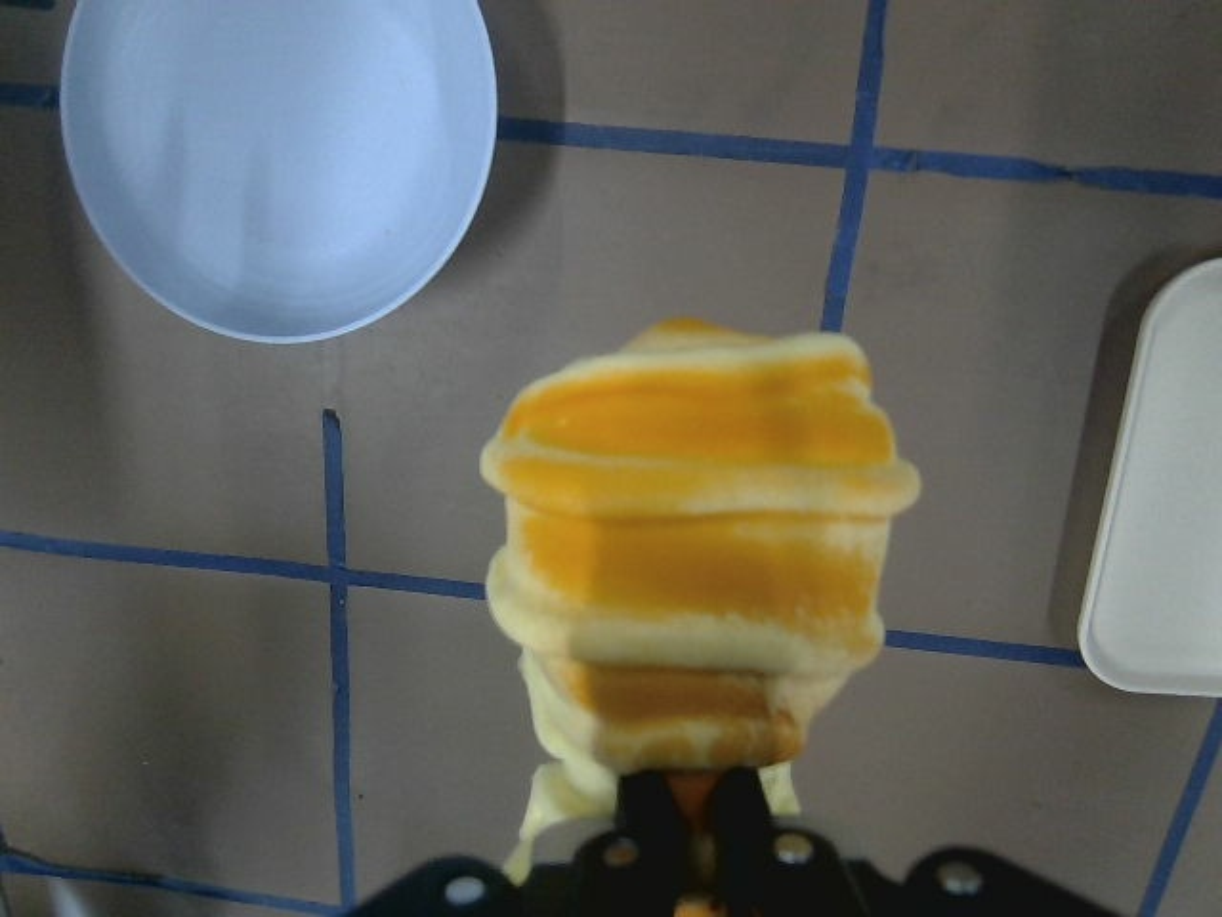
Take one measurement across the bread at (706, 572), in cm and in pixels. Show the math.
Real span: about 8.4 cm
Edges: (679, 319), (728, 765)
Apparent span = sqrt((728 - 679)^2 + (765 - 319)^2) = 449 px
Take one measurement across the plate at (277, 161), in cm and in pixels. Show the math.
Real span: about 19.2 cm
Edges: (69, 171), (487, 171)
Apparent span = 487 - 69 = 418 px
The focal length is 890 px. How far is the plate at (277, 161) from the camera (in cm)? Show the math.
Depth = focal length * real span / apparent span = 890 * 19.2 / 418 = 40.9 cm
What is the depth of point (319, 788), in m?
0.542
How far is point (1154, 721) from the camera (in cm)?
47.6
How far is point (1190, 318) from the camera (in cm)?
40.4
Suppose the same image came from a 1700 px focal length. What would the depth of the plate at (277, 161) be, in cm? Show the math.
Depth = focal length * real span / apparent span = 1700 * 19.2 / 418 = 78.1 cm
